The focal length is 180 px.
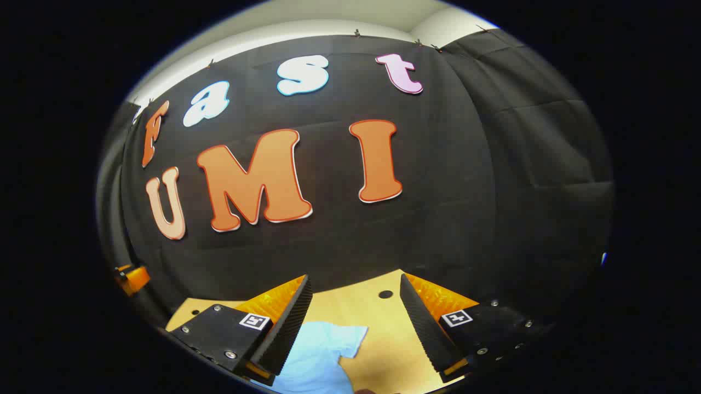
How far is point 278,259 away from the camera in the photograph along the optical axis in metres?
0.525

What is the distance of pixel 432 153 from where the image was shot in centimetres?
61.4

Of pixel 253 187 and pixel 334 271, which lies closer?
pixel 253 187

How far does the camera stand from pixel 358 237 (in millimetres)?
582

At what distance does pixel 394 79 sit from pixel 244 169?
2.318 feet

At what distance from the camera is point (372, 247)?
0.602 m

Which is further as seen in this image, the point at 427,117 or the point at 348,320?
the point at 427,117

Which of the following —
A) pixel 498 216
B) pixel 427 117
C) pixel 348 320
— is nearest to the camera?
pixel 348 320

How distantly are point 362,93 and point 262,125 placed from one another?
0.376 meters

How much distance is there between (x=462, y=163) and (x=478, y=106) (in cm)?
30.7

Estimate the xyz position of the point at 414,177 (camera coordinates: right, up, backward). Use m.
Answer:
(0.231, 0.098, -0.604)

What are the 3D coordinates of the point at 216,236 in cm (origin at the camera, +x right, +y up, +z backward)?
(-46.2, -13.5, -45.5)

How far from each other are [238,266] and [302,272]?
240 millimetres

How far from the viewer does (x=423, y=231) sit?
0.642 metres

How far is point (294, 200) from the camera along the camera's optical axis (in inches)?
19.97

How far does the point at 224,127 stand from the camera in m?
0.430

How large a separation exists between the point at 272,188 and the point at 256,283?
16.29 inches

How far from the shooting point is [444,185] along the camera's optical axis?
23.32 inches

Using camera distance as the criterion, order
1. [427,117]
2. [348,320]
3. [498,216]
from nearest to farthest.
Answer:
[348,320]
[498,216]
[427,117]

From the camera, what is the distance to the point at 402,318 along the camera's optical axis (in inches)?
14.35

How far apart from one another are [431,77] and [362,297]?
110.5 cm

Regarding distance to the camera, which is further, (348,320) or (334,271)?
(334,271)

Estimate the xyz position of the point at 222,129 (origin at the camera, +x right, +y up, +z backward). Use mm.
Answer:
(-443, 280, -429)
